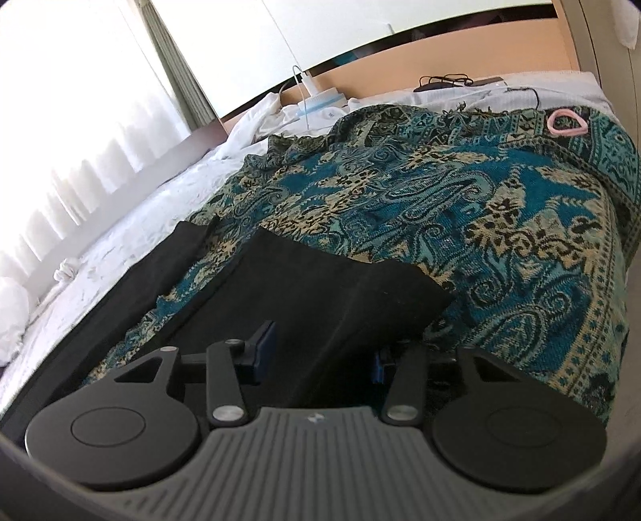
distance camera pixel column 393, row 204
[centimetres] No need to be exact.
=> 23
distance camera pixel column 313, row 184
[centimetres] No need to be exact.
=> 34
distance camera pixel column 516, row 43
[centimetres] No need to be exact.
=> 38
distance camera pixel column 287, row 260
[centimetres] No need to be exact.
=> 24
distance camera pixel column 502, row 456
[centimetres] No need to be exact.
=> 4
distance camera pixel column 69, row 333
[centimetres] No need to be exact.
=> 37
